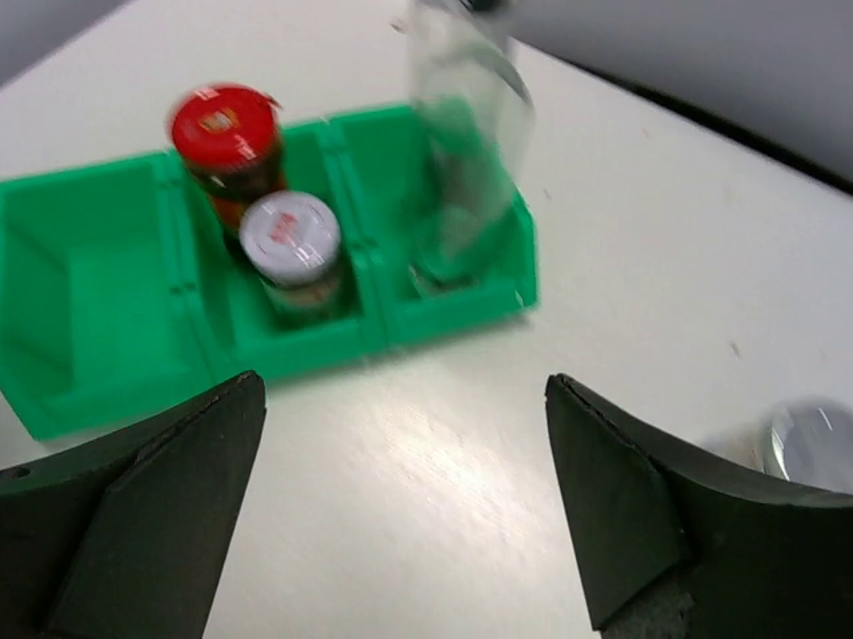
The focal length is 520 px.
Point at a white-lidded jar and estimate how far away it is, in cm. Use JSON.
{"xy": [288, 229], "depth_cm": 33.4}
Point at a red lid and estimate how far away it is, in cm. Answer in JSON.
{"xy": [223, 125], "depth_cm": 31.6}
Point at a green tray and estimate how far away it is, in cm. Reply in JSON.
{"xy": [131, 312], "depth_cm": 41.1}
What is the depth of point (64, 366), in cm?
37.9
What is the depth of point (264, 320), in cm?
41.1
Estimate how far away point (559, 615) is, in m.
0.336
